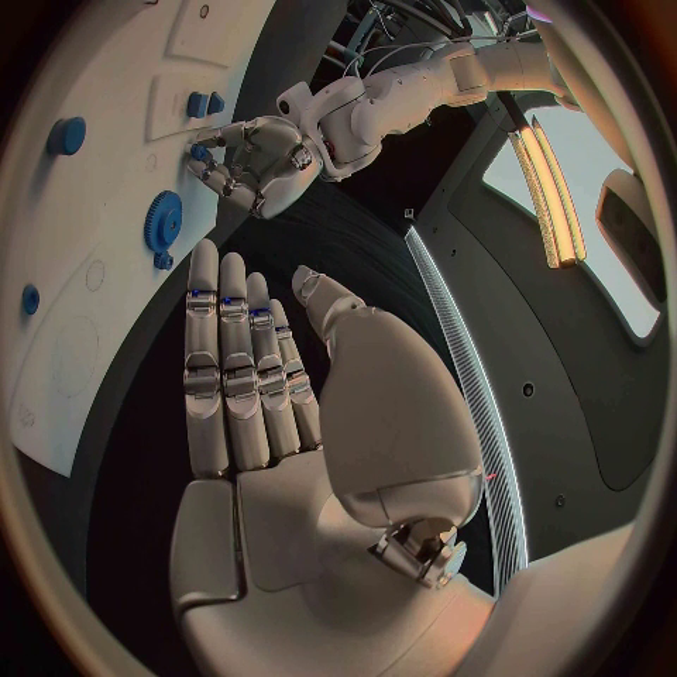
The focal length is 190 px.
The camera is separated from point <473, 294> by 1.64m.
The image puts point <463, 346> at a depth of 1.64m.
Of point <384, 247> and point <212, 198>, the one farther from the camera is point <384, 247>.
